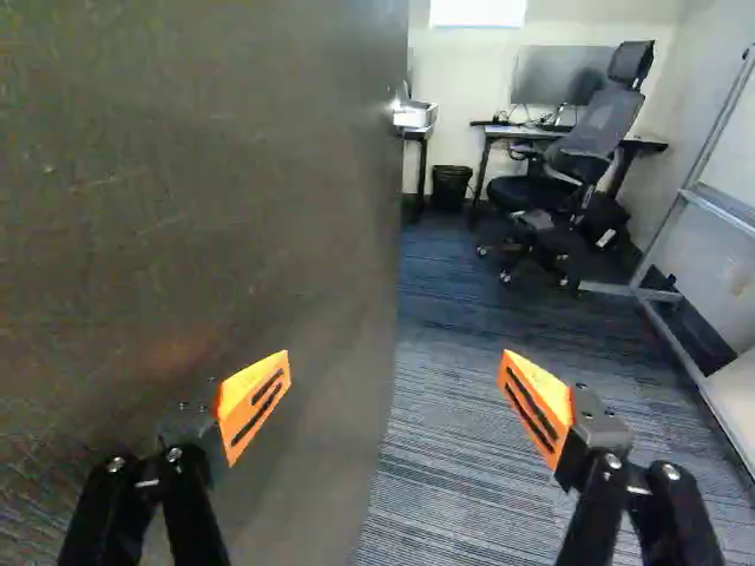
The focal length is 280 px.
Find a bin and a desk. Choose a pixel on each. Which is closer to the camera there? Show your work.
Bin: at (452, 186), depth ~ 265.1 cm
Desk: at (507, 133), depth ~ 209.9 cm
Compare the depths: 209.9 < 265.1
Closer: desk
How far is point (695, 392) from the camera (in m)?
1.179
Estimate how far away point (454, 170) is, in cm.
262.4
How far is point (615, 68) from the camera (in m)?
1.423
